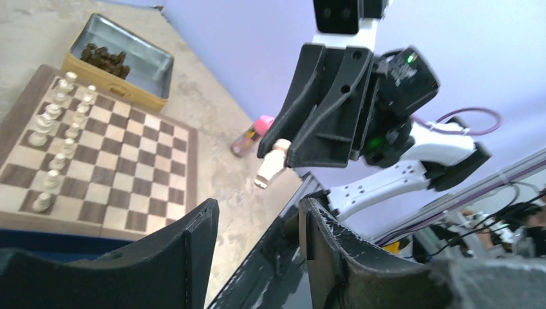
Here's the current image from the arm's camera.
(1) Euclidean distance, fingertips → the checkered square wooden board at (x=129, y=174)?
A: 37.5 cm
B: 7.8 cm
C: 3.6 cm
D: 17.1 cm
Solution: A: 37.5 cm
